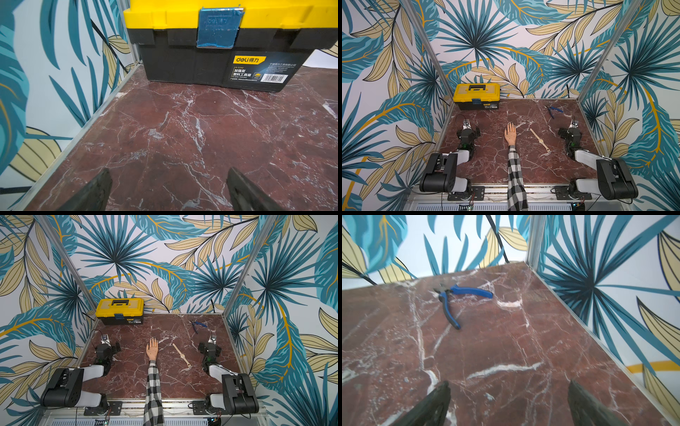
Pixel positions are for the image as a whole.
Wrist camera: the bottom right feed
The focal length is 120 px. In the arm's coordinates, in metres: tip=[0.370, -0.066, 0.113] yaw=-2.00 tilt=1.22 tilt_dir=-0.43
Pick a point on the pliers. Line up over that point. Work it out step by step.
Pliers: at (469, 291)
Going straight down, the gripper lands at: (506, 409)
Gap right in the picture ≈ -0.101 m
Gap up in the picture ≈ 0.231 m
Picture right, in the arm's axes = (cos(yaw), sin(yaw)) = (cos(-2.00), sin(-2.00)) = (-0.416, -0.909)
Picture up, in the arm's axes = (-sin(yaw), cos(yaw)) = (0.909, -0.416)
Move = gap right × picture right + gap up × picture up = -0.101 × (-0.416, -0.909) + 0.231 × (0.909, -0.416) = (0.252, -0.004) m
Target = tip + move = (0.370, -0.066) + (0.252, -0.004) = (0.622, -0.070) m
Length of the move = √(0.252² + (-0.004)²) = 0.252 m
Lined up to begin with (within 0.02 m)? 0.252 ≥ 0.02, so no
